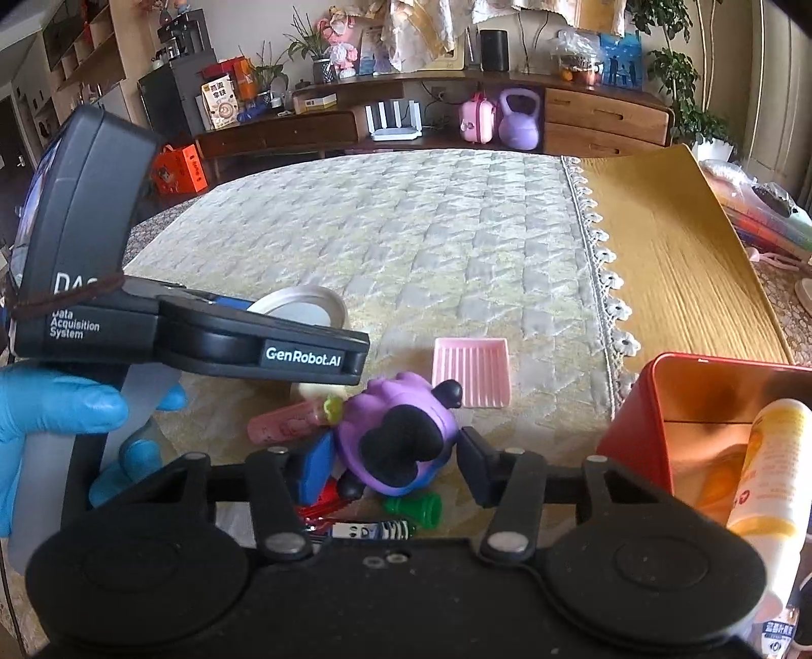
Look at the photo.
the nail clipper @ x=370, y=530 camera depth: 6 in
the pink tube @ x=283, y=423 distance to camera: 7 in
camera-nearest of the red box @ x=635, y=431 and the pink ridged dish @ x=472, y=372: the red box
